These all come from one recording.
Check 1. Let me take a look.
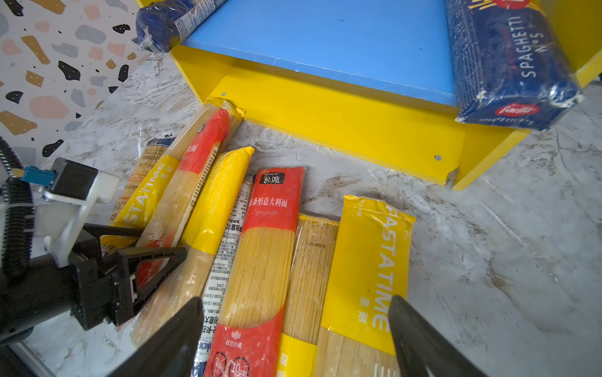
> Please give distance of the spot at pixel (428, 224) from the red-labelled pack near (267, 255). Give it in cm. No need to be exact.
23
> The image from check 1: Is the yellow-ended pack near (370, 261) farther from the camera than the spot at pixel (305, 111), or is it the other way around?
spot at pixel (305, 111)
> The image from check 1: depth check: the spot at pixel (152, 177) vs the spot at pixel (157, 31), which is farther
spot at pixel (152, 177)
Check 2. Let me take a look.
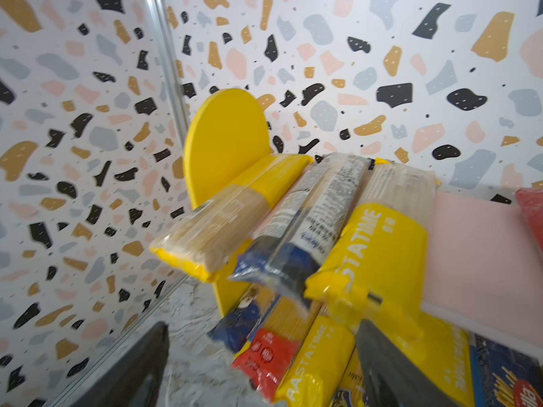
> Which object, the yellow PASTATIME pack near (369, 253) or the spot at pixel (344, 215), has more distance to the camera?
spot at pixel (344, 215)
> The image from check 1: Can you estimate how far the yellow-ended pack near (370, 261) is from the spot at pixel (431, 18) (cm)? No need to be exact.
29
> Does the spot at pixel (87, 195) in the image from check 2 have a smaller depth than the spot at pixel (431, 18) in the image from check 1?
No.
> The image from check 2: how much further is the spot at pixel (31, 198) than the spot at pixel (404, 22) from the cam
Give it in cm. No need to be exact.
7
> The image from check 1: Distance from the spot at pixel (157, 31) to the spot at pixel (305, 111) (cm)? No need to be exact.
24
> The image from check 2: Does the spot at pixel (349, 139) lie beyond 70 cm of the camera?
No.
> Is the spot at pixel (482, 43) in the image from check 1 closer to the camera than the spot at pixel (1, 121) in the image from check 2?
Yes.
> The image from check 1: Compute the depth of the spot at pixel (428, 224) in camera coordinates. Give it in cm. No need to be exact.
30
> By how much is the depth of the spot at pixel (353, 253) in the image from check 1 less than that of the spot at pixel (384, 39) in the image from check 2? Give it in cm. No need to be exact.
13
